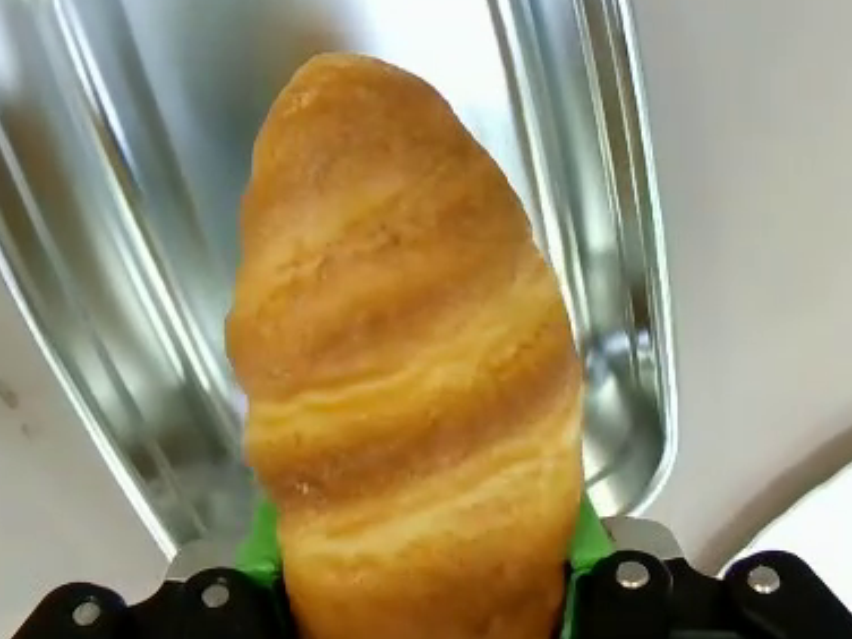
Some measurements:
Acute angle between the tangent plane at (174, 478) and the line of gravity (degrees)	5
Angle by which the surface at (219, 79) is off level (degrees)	1
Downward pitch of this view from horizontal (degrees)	58
